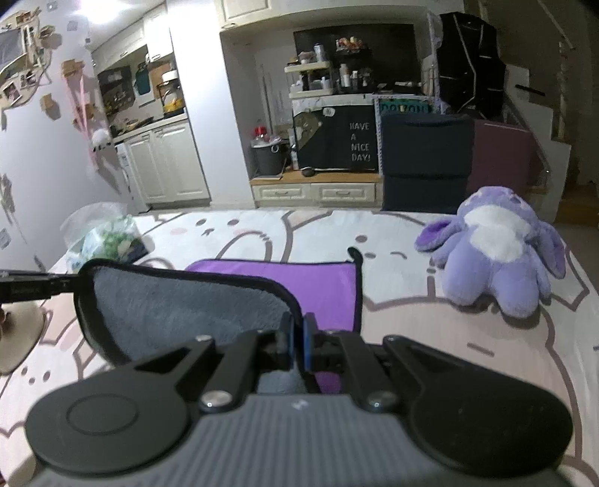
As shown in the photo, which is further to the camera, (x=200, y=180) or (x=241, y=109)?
(x=200, y=180)

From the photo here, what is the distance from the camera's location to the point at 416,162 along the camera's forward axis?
3.188ft

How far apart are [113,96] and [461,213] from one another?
3.617 meters

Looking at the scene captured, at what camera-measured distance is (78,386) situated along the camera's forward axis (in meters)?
0.048

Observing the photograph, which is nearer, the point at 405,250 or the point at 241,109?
the point at 405,250

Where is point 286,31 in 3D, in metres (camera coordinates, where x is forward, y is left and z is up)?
(1.727, 0.107, 1.811)

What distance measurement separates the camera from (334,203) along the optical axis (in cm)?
208.9

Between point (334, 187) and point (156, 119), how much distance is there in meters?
1.913

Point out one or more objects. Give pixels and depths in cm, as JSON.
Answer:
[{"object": "purple plush toy", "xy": [494, 250], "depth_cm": 27.5}]

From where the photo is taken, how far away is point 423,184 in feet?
3.365

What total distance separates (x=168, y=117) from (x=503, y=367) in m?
2.605

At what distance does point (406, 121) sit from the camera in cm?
88.6

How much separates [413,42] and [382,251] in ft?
6.889

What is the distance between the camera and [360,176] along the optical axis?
6.434 ft

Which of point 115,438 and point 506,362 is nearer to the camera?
point 115,438

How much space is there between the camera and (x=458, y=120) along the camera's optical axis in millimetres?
836

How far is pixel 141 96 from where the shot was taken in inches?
93.58

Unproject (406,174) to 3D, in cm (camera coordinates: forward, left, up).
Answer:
(101.2, -42.0, 31.5)
